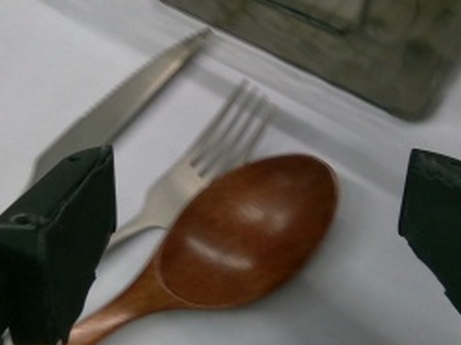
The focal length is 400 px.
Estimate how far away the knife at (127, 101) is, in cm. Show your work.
True size ≈ 10.5 cm
Edges: (31, 184), (211, 30)
Apparent size = √((211 − 31)² + (184 − 30)²) = 237 px
Distance from the camera = focal length × true size / apparent size = 400 × 10.5 / 237 = 17.7 cm
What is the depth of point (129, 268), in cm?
14.4
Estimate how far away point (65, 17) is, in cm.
21.6
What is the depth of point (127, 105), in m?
0.17
